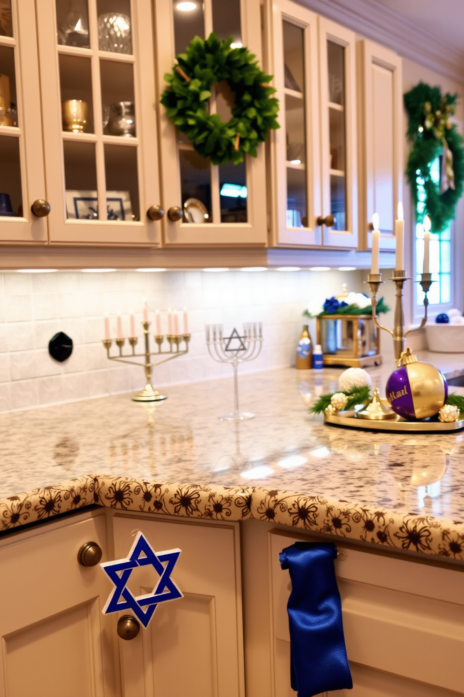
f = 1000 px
The gold candle holder at pixel (398, 307) and the blue star of david ornament at pixel (125, 571): which of them is farther from the lens? The gold candle holder
The green garland at pixel (198, 94) and the lit candle at pixel (399, 238): which of them is farther from the lens? The green garland
Tell me the distance from the viewpoint to the purple and gold ornament at pixel (416, 388). A rough figure will do. Approx. 2.0 meters
Before I pick it up, is the blue star of david ornament at pixel (125, 571) wider than 0.29 meters? Nope
